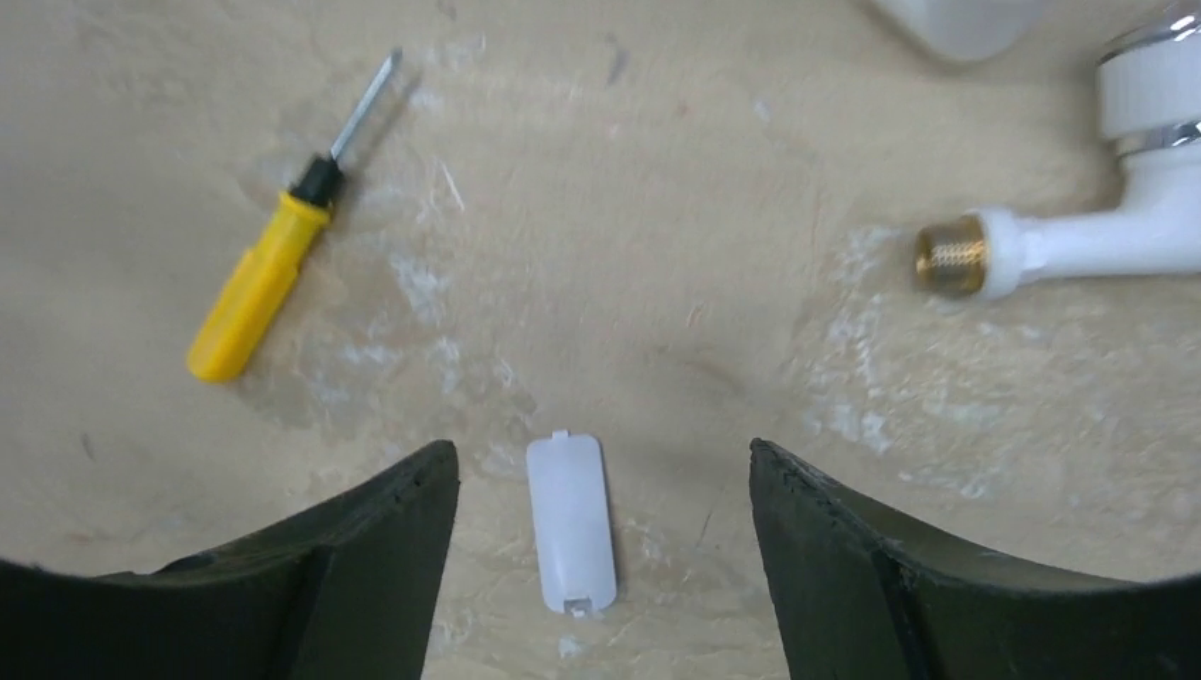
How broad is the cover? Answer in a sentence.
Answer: It's about 1.1 inches across.
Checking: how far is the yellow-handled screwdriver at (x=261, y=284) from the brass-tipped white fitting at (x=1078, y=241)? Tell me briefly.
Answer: Straight line: 10.5 inches.
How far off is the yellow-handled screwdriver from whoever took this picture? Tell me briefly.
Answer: Estimated at 8.9 inches.
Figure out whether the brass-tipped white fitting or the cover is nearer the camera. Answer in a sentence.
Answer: The brass-tipped white fitting is closer to the camera.
